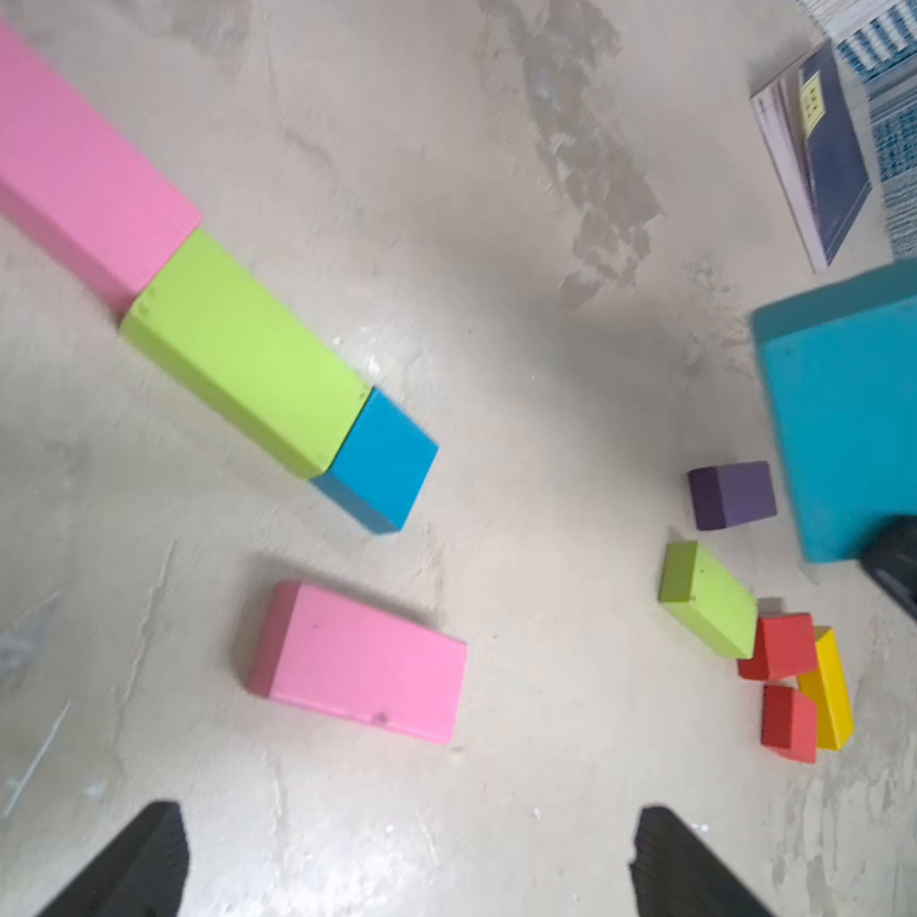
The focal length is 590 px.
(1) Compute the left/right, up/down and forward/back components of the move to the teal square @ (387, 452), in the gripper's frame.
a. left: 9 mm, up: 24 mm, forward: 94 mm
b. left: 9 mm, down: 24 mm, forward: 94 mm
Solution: a
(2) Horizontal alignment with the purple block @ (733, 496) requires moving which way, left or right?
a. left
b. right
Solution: b
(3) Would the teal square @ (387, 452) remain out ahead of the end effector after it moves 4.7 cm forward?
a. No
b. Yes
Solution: b
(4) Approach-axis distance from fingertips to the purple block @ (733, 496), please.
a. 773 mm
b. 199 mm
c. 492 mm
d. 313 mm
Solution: b
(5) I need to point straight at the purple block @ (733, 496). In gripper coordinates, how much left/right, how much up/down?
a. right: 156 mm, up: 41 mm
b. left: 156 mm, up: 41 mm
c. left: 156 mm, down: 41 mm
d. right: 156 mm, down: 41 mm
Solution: d
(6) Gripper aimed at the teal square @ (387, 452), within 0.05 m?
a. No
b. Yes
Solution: b
